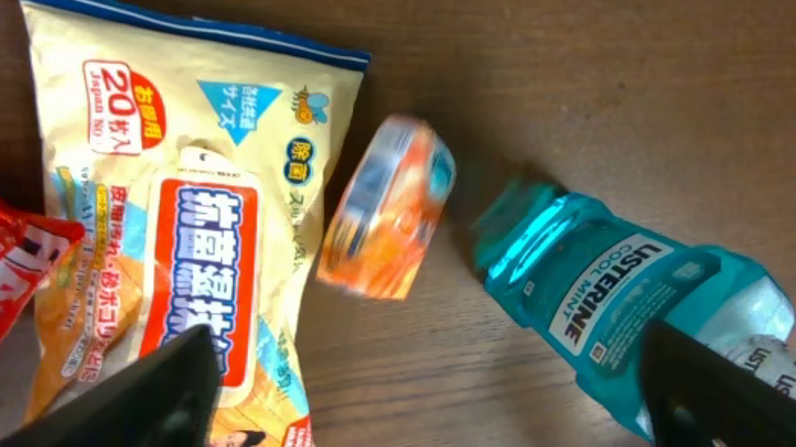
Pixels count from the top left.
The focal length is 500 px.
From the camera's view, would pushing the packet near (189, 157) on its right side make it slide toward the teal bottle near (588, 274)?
no

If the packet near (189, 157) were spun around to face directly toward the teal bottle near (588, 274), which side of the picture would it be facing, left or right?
right

